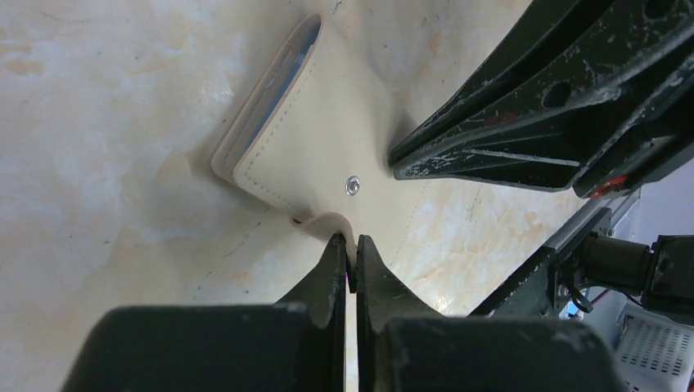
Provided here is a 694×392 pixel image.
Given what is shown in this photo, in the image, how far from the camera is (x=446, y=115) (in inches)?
5.91

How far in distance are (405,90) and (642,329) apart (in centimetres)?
81.2

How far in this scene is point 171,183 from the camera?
0.124m

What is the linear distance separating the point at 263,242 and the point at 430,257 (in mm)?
126

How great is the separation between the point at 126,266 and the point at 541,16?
16.6 cm

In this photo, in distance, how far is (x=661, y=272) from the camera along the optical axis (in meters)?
0.370

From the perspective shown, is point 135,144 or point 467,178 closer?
point 135,144

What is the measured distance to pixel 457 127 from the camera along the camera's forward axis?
0.472ft

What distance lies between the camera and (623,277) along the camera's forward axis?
0.397m

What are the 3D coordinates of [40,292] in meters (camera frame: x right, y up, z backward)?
(-0.093, -0.029, -0.105)

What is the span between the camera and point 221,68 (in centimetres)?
12.9

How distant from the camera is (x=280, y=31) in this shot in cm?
14.2

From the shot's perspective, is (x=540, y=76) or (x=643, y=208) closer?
(x=540, y=76)

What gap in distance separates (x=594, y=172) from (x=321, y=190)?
0.112m

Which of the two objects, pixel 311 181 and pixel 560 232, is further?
pixel 560 232

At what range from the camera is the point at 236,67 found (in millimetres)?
132

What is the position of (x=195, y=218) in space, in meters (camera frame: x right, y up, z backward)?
(-0.059, -0.008, -0.131)
